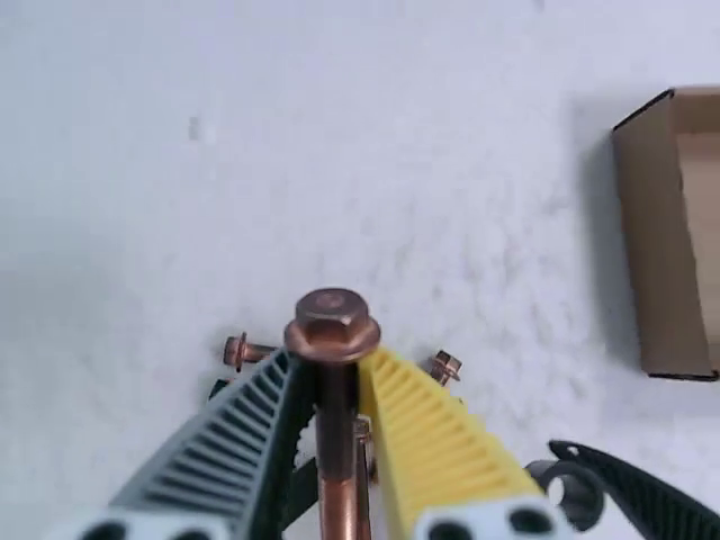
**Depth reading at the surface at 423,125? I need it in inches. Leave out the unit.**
11.9

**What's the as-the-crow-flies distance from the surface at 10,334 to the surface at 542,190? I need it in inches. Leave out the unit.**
12.0

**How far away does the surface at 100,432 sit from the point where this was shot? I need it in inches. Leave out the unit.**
10.3

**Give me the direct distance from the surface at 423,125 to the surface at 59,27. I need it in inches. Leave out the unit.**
9.0

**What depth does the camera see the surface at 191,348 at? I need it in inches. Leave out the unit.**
10.7

